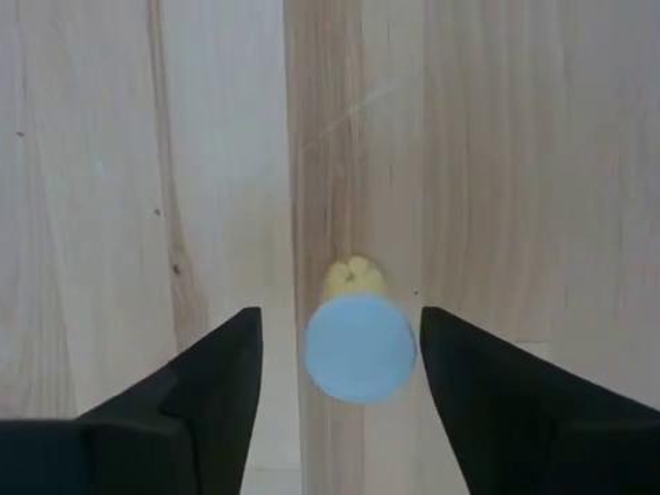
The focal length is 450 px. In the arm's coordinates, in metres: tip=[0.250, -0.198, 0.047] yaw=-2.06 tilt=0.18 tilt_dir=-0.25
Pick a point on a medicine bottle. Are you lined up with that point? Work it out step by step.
Medicine bottle: pixel (358, 348)
Where the gripper would land: (344, 329)
Offset right in the image ≈ 0.003 m
Offset up in the image ≈ -0.004 m
Image right, in the arm's axes = (cos(yaw), sin(yaw)) = (cos(-2.06), sin(-2.06)) = (-0.470, -0.883)
Image up, in the arm's axes = (-sin(yaw), cos(yaw)) = (0.883, -0.470)
Move = offset right × image right + offset up × image up = 0.003 × (-0.470, -0.883) + (-0.004) × (0.883, -0.470) = (-0.005, -0.001) m
Goal = tip + move = (0.250, -0.198) + (-0.005, -0.001) = (0.245, -0.199) m
Length of the move = √((-0.005)² + (-0.001)²) = 0.005 m
Lined up (within 0.02 m)? 0.005 < 0.02, so yes
